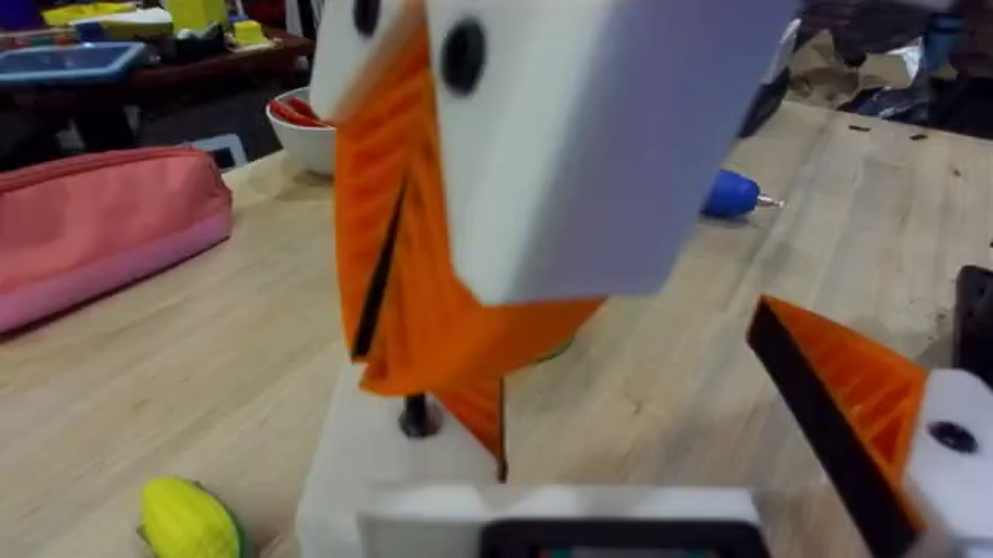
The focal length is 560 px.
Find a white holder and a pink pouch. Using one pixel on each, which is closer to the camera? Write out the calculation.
White holder: pixel (360, 450), depth ≈ 12.0 cm
Pink pouch: pixel (93, 233), depth ≈ 45.3 cm
Comparison: 12.0 < 45.3
Answer: white holder
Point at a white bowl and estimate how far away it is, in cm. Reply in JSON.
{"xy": [303, 132], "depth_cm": 57.9}
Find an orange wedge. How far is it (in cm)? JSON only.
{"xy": [846, 386], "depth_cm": 10.5}
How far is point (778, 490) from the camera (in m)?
0.33
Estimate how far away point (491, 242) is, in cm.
8.3
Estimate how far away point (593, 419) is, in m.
0.37
